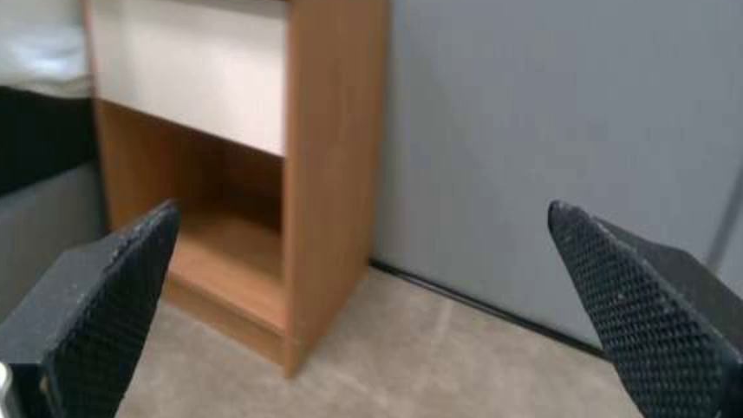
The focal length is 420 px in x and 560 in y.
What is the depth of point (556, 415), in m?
0.626
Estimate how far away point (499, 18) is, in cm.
65.9
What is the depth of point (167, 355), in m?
0.686
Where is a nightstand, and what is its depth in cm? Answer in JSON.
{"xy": [239, 135], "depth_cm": 56.9}
